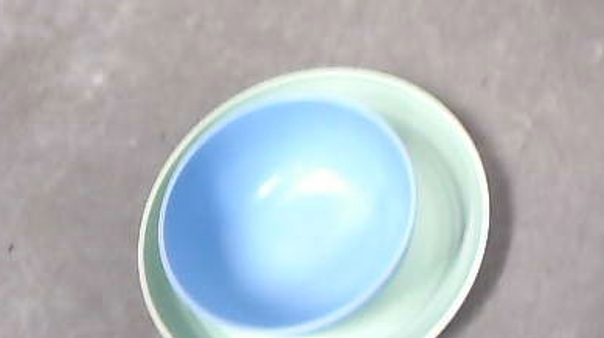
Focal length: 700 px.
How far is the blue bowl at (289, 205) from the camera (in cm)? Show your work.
Actual span ≈ 12.9 cm
Edges: (287, 100), (287, 331)
Span in the image = 331 - 100 = 231 px
Depth = focal length * actual span / span in the image = 700 * 12.9 / 231 = 39.1 cm
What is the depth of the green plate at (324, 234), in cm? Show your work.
Actual span ≈ 20.0 cm
Edges: (140, 234), (486, 234)
Span in the image = 486 - 140 = 346 px
Depth = focal length * actual span / span in the image = 700 * 20.0 / 346 = 40.5 cm
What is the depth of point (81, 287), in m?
0.430
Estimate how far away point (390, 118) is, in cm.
42.0
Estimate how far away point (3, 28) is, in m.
0.545
